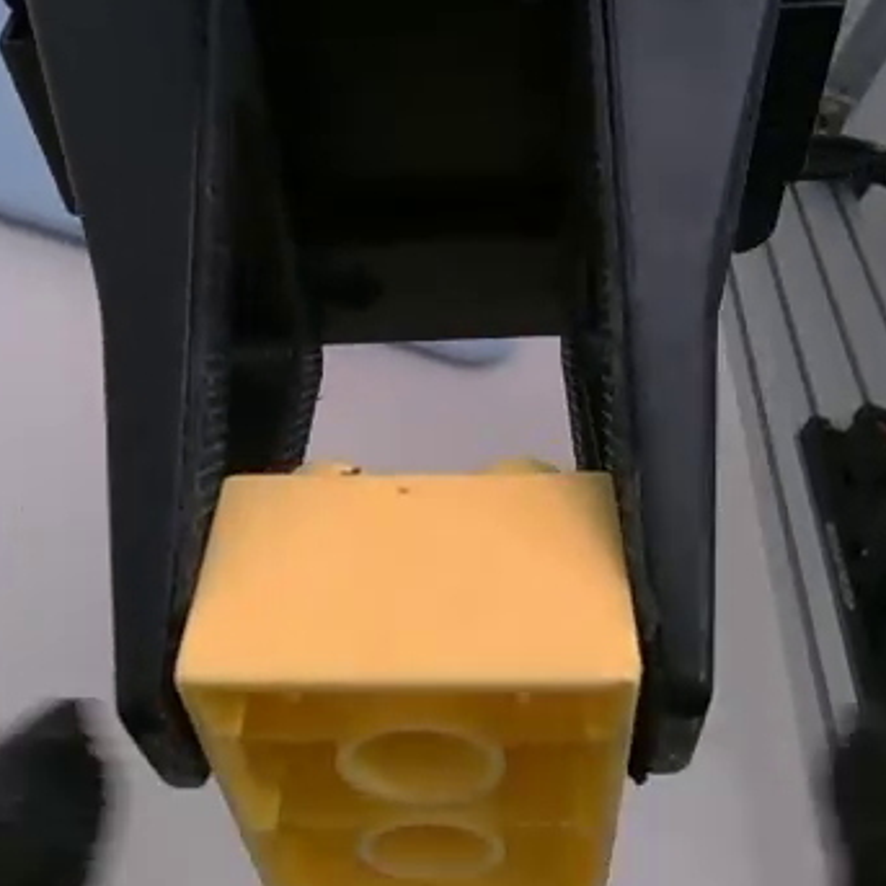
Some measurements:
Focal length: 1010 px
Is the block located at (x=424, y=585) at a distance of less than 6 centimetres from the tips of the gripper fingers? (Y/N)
Y
